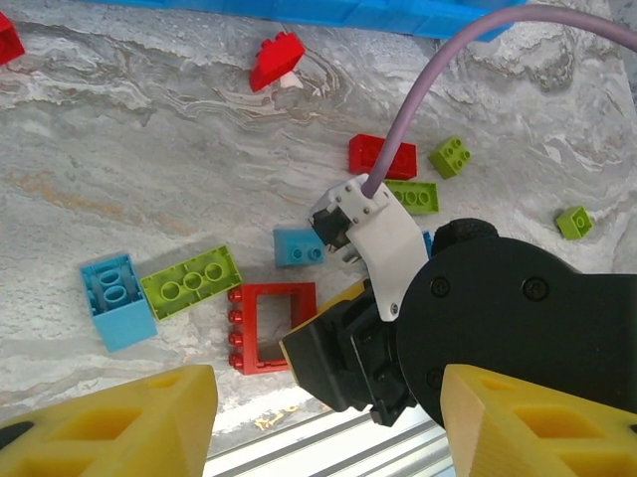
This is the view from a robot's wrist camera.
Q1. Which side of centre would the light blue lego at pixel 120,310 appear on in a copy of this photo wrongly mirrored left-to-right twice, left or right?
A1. left

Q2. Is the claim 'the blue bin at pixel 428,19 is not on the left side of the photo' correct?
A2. yes

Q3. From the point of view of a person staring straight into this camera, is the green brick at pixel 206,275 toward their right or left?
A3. right

